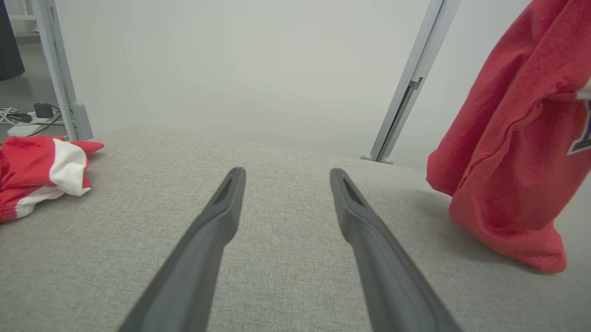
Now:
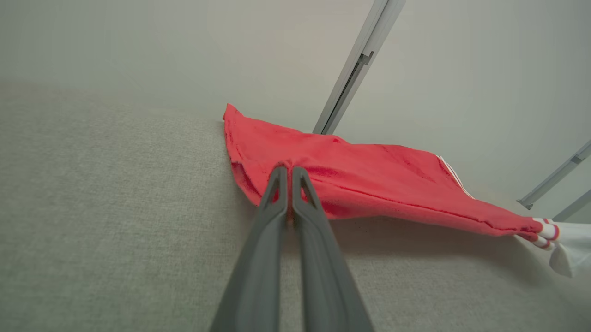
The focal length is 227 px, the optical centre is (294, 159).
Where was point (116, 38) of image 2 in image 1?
[217, 95]
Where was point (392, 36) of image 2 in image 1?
[438, 62]
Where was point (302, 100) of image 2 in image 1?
[358, 126]
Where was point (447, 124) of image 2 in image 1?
hidden
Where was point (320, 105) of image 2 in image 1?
[375, 129]
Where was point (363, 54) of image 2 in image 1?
[412, 81]
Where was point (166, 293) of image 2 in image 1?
[284, 240]
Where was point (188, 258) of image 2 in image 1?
[292, 225]
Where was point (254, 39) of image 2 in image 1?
[315, 83]
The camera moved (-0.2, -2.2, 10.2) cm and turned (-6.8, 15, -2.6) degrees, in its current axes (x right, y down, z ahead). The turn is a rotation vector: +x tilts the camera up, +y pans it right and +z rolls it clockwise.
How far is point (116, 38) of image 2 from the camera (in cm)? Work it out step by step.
Same point in image 1: (217, 95)
Lens distortion: too large to triangulate
Depth ≈ 47.4 cm
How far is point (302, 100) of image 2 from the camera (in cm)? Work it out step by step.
Same point in image 1: (358, 126)
Lens distortion: small
With the camera's turn undone = (358, 126) rotated by (6.8, -15, 2.6) degrees = (300, 101)
Parallax in x = 300 - 302 = -2 px, too small to triangulate
Depth ≈ 61.6 cm
